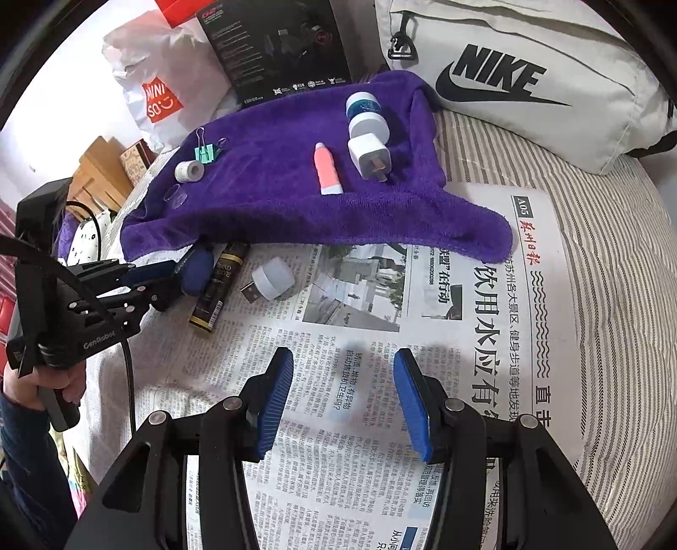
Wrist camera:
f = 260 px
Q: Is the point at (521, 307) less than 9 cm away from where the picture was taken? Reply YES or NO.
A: NO.
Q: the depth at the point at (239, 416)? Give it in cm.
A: About 7.1 cm.
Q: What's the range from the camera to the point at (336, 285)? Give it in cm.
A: About 16.8 cm.
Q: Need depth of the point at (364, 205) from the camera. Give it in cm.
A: About 14.6 cm.
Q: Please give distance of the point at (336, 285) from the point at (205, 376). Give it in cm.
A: About 11.1 cm.
